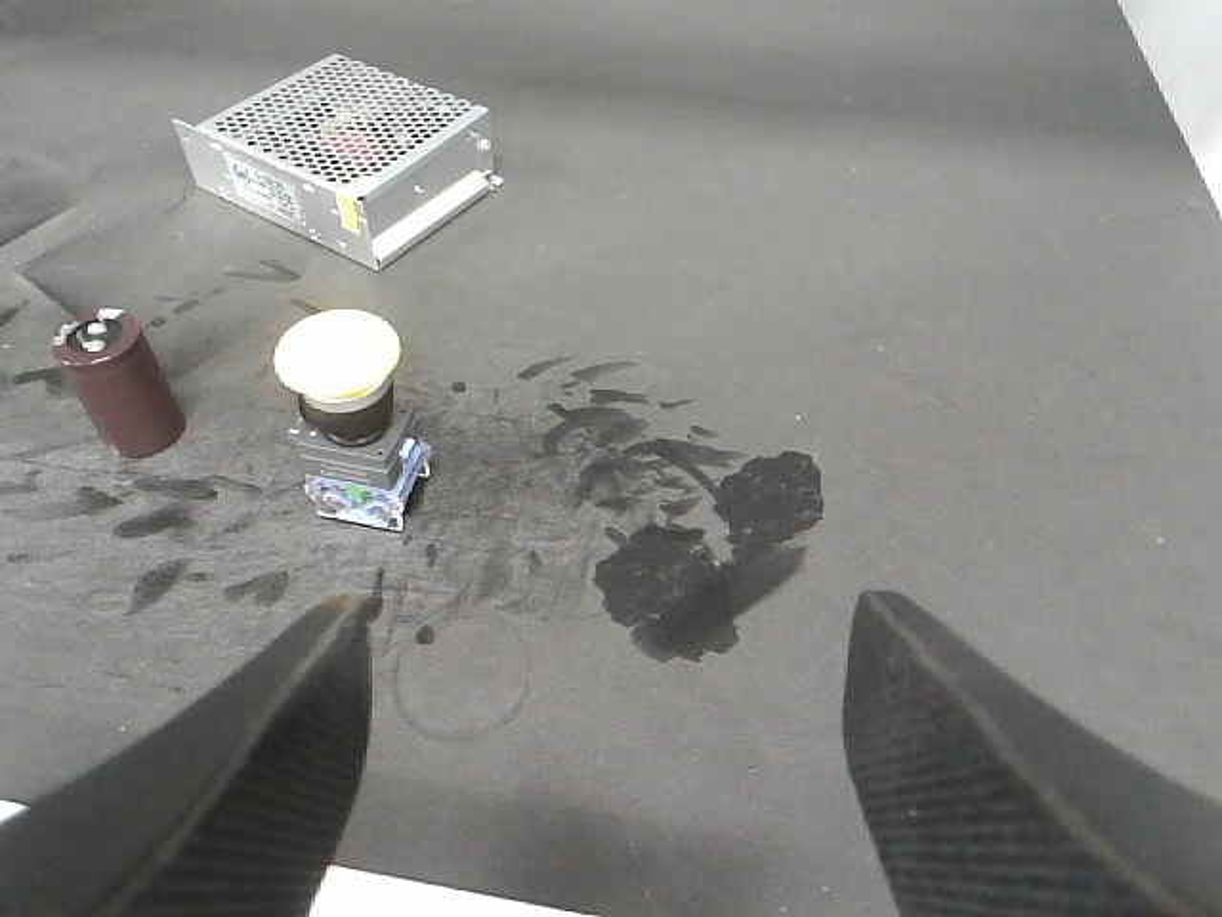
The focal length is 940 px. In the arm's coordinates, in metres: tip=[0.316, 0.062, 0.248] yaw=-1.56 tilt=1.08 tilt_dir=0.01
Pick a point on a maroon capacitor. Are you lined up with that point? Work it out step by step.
Maroon capacitor: pixel (104, 352)
Going straight down, the gripper lands: below the image
Offset right in the image ≈ -0.175 m
Offset up in the image ≈ 0.183 m
Image right, in the arm's axes = (cos(yaw), sin(yaw)) = (cos(-1.56), sin(-1.56)) = (0.011, -1.000)
Image up, in the arm's axes = (-sin(yaw), cos(yaw)) = (1.000, 0.011)
Move = offset right × image right + offset up × image up = -0.175 × (0.011, -1.000) + 0.183 × (1.000, 0.011) = (0.181, 0.177) m
Goal = tip + move = (0.316, 0.062) + (0.181, 0.177) = (0.497, 0.239) m
Length of the move = √(0.181² + 0.177²) = 0.253 m
Lined up (within 0.02 m)? 0.253 ≥ 0.02, so no
